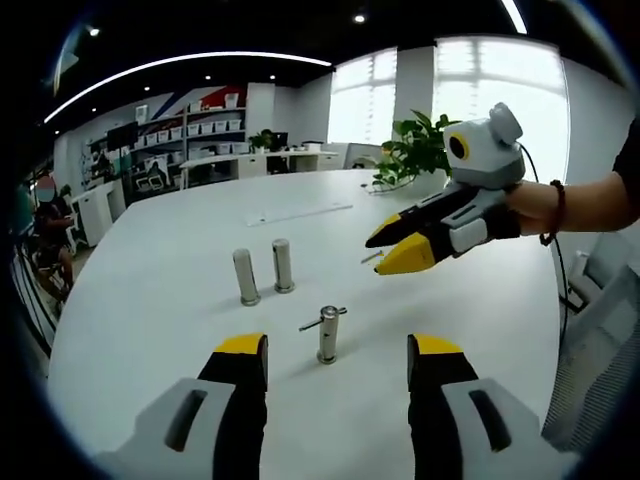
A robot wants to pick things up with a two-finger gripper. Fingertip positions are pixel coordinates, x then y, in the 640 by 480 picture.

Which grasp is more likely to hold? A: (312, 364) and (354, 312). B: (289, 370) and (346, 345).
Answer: A

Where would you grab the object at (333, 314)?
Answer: [[294, 344], [355, 323]]

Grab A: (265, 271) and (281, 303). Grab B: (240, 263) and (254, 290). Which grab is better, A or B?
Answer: B

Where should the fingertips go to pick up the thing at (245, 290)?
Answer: [[228, 279], [262, 273]]

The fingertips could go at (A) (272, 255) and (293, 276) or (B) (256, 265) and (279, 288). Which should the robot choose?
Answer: A

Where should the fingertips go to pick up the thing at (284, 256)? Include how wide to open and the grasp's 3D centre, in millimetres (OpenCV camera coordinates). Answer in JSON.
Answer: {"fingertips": [[265, 266], [299, 264]], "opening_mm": 41, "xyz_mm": [-60, 26, 246]}

